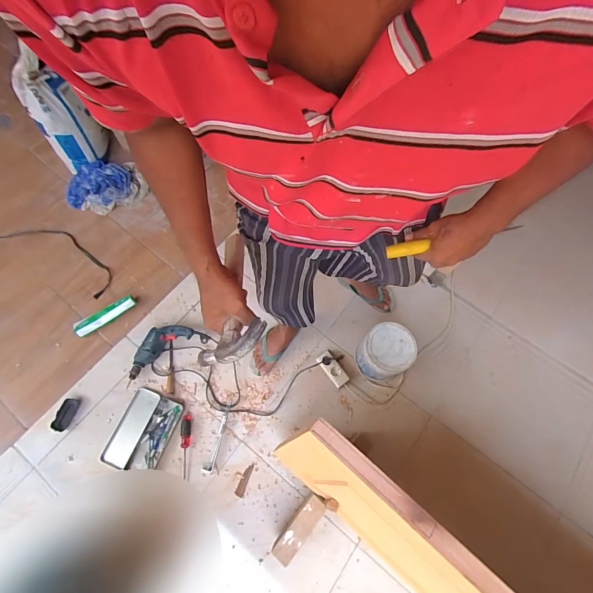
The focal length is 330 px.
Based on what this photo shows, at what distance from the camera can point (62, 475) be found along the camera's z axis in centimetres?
111.7

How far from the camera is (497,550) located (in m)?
1.047

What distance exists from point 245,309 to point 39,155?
199.1cm

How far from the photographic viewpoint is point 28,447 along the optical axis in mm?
1152

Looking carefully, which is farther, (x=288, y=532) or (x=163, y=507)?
(x=163, y=507)

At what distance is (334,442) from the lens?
557mm

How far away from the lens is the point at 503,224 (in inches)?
19.40

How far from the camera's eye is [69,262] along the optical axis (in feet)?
4.716

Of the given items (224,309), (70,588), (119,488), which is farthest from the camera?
(119,488)

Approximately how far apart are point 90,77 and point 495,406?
148.9 cm

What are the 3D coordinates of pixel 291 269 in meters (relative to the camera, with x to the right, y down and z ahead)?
(-0.011, -0.061, 0.738)

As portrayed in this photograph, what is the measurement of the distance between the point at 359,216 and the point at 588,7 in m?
0.265

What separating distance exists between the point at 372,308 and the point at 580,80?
115.8 centimetres

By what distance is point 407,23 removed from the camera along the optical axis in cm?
16.7

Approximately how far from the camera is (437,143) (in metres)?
0.266

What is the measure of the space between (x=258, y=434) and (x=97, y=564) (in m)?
0.604

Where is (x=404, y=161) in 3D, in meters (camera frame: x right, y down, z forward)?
(0.096, -0.121, 0.291)

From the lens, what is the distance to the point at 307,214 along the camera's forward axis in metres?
0.453

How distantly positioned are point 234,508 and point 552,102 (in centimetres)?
126.1

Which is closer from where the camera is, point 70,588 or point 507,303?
point 70,588

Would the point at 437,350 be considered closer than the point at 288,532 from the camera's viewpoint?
No

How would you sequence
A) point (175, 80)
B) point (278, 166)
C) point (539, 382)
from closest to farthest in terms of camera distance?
point (175, 80) < point (278, 166) < point (539, 382)

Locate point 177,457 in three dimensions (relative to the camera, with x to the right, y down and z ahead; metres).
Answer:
(-0.412, 0.560, 1.130)
